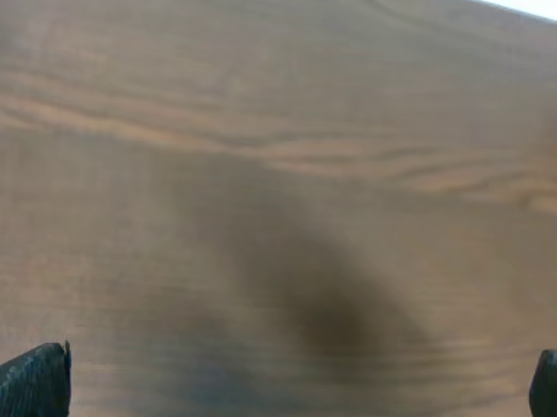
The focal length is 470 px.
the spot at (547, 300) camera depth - 320mm
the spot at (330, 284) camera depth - 289mm
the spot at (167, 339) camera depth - 247mm
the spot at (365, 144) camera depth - 374mm
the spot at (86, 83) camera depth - 345mm
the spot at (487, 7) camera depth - 586mm
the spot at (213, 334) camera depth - 254mm
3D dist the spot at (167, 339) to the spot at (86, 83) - 203mm
